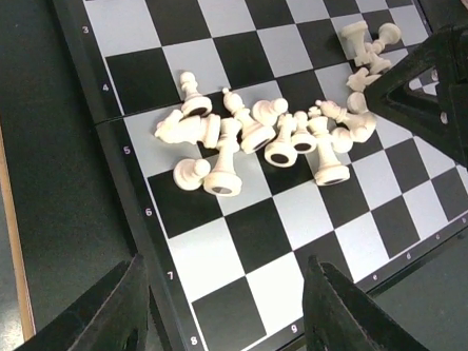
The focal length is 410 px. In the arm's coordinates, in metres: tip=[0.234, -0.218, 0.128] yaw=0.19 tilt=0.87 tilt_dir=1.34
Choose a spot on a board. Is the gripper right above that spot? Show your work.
Board: pixel (255, 33)
Going straight down, the gripper lands at: (126, 279)
Error right in the image ≈ 0.064 m
Error up in the image ≈ 0.142 m
Image right, in the arm's axes = (cos(yaw), sin(yaw)) = (cos(0.19), sin(0.19)) = (0.982, 0.189)
Image up, in the arm's axes = (-sin(yaw), cos(yaw)) = (-0.189, 0.982)
Move = error right × image right + error up × image up = 0.064 × (0.982, 0.189) + 0.142 × (-0.189, 0.982) = (0.036, 0.152) m
Goal = tip + move = (0.234, -0.218) + (0.036, 0.152) = (0.270, -0.066) m
Length of the move = √(0.036² + 0.152²) = 0.156 m
Lined up (within 0.02 m)? 0.156 ≥ 0.02, so no
